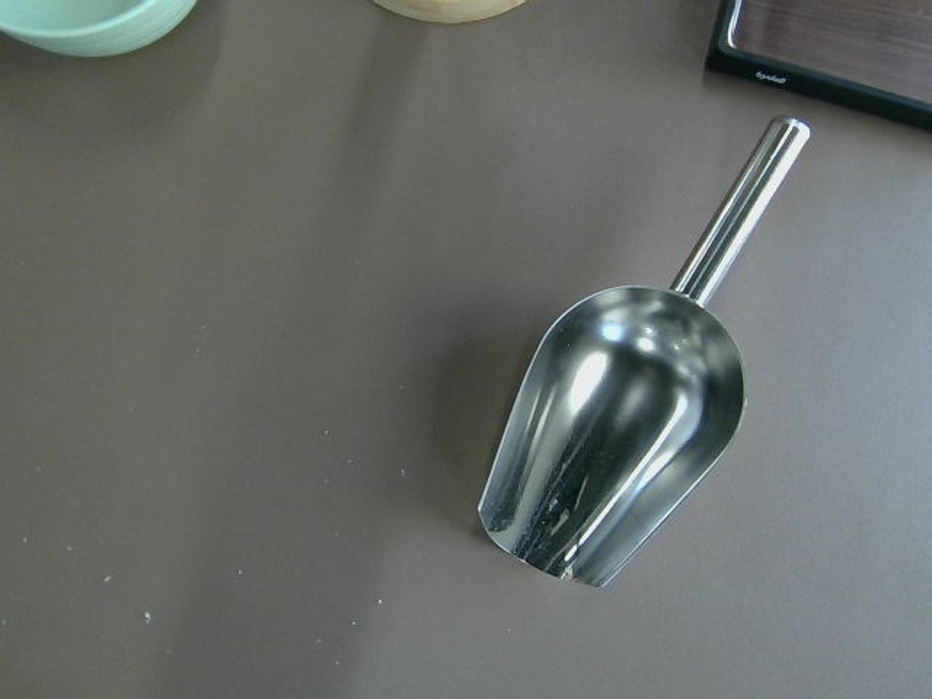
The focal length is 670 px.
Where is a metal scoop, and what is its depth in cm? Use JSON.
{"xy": [629, 404], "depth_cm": 31.9}
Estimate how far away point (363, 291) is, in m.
0.344
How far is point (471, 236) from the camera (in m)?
0.349
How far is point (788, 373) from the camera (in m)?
0.344
